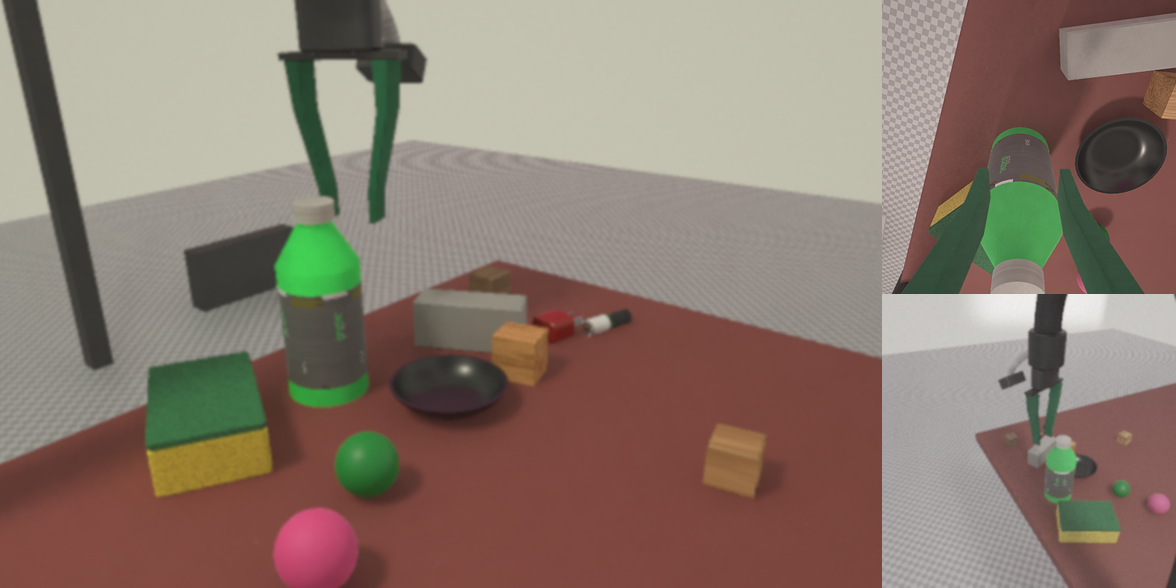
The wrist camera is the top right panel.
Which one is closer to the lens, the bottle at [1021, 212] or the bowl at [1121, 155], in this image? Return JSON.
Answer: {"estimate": "bottle"}
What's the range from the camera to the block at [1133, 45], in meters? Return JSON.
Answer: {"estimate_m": 0.170}
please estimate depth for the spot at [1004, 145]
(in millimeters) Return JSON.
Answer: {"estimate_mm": 220}
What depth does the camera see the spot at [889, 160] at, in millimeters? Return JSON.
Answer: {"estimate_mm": 1271}
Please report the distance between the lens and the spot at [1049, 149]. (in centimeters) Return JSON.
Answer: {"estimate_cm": 26.0}
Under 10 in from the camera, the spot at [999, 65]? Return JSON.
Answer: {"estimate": true}
